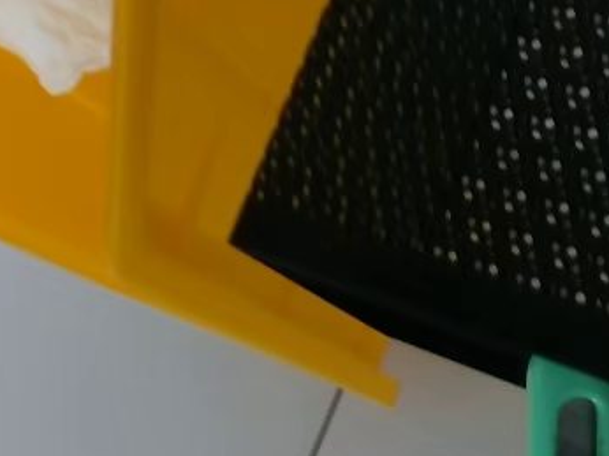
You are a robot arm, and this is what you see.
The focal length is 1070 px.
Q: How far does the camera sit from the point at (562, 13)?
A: It's 162 mm away.
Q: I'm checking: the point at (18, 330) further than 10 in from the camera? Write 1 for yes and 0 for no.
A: 1
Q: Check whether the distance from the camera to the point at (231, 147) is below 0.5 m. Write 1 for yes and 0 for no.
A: 1
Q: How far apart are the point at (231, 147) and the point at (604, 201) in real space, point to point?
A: Around 141 mm, point to point.
